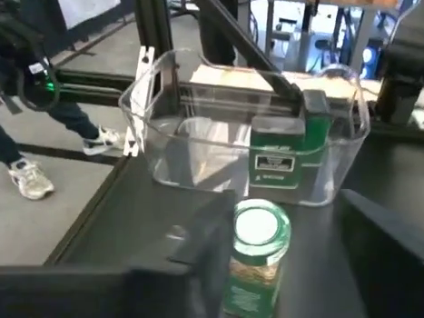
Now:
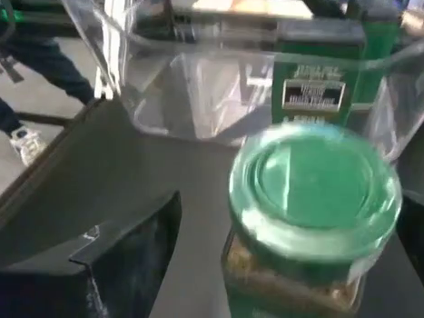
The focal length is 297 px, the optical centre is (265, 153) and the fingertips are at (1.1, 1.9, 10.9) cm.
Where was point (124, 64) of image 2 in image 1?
[146, 137]
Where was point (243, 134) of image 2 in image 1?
[229, 177]
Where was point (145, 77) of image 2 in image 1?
[161, 141]
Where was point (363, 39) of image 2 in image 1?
[303, 133]
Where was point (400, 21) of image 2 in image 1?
[332, 113]
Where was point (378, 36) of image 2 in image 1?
[316, 122]
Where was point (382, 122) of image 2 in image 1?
[320, 179]
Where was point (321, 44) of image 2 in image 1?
[279, 135]
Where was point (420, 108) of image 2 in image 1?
[342, 174]
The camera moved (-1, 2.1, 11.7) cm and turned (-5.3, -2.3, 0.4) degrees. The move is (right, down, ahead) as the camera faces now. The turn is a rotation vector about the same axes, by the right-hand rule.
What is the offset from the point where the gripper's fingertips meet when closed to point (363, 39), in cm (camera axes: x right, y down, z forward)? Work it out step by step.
In image 1: (303, 133)
Lens distortion: small
Without the rotation = (303, 133) rotated by (5.3, 2.3, -0.4) degrees = (315, 105)
Disparity in y = 105 - 39 = 66 px
Pixels from centre = 105 - 153 = -48 px
Depth = (focal length · move down - pixels from centre · move ahead) / disparity = (297 · 2.1 - (-48) · 11.7) / 66 = (623.7 - (-561.6)) / 66 = 1185.3 / 66 = 18.0 cm
Right of the camera = (x - centre x) · depth / focal length = (363 - 265) · 18.0 / 297 = 5.9 cm
Down from the camera = (y - centre y) · depth / focal length = (39 - 153) · 18.0 / 297 = -6.9 cm
From the fingertips = (right, down, depth) - fingertips = (5.9, -6.9, 18.0) - (1.1, 1.9, 10.9) = (4.8, -8.8, 7.1) cm
Between the fingers? no
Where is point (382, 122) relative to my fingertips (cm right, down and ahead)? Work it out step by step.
In image 1: (320, 179)
Lens distortion: small
Without the rotation = (320, 179) rotated by (5.3, 2.3, -0.4) degrees = (332, 151)
Disparity in x = 332 - 382 = -50 px
Pixels from centre = 332 - 265 = 67 px
Depth = (focal length · move right - pixels from centre · move ahead) / disparity = (297 · (-1) - 67 · 11.7) / (-50) = (-297 - 783.9) / (-50) = -1080.9 / (-50) = 21.6 cm
Right of the camera = (x - centre x) · depth / focal length = (382 - 265) · 21.6 / 297 = 8.5 cm
Down from the camera = (y - centre y) · depth / focal length = (122 - 153) · 21.6 / 297 = -2.3 cm
From the fingertips = (right, down, depth) - fingertips = (8.5, -2.3, 21.6) - (1.1, 1.9, 10.9) = (7.4, -4.2, 10.7) cm
Between the fingers? no
